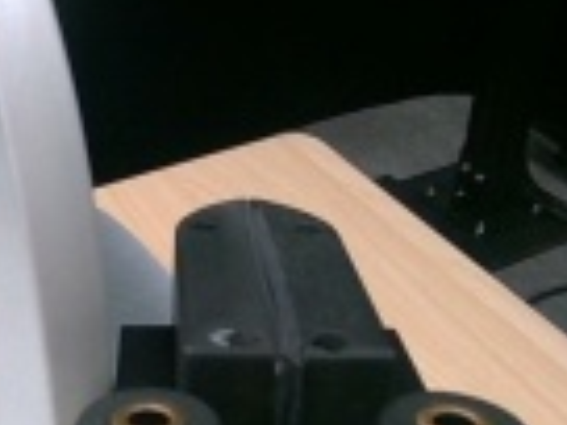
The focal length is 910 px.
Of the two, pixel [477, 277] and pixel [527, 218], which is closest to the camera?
Pixel [477, 277].

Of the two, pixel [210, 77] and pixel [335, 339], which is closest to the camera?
Pixel [335, 339].

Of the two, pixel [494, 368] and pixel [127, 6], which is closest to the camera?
Pixel [494, 368].

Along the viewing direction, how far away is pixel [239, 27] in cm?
123.7 centimetres, roughly.

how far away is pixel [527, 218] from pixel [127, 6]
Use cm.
About 88.5 centimetres, straight-line.

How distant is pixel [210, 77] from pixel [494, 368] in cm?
Estimated: 79.8 centimetres.

